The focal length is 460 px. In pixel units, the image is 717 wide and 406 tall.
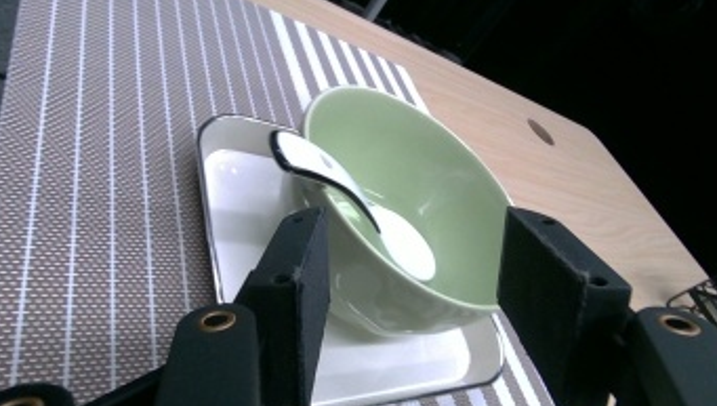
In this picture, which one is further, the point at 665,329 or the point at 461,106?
the point at 461,106

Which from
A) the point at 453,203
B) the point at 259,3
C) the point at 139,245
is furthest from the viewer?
the point at 259,3

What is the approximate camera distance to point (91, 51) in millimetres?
233

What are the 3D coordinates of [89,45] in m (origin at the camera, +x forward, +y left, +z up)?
(0.235, 0.136, 0.080)

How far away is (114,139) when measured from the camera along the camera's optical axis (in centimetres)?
20.6

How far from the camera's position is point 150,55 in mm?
255

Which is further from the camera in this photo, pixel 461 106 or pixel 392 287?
pixel 461 106

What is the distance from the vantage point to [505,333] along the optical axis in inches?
10.90

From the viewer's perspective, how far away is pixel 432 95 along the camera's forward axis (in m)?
0.459

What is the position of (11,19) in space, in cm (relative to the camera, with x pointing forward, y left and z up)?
(107.9, 79.9, 42.2)

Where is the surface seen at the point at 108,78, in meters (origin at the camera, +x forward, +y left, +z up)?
(0.228, 0.123, 0.061)

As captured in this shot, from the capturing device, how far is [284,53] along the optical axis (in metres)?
0.342

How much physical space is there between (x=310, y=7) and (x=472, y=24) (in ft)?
8.064

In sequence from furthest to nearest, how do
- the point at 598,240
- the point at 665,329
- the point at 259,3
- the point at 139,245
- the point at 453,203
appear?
the point at 598,240, the point at 259,3, the point at 453,203, the point at 139,245, the point at 665,329

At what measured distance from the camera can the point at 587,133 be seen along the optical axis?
0.760m

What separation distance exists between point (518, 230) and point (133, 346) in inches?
5.23

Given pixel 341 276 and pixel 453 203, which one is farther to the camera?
pixel 453 203

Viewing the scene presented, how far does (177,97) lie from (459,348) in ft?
0.661

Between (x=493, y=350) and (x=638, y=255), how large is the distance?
379mm

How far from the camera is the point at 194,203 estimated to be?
0.208 metres

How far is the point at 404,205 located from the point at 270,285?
7.29 inches

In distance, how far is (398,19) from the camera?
8.238 feet

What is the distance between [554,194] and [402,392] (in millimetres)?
350
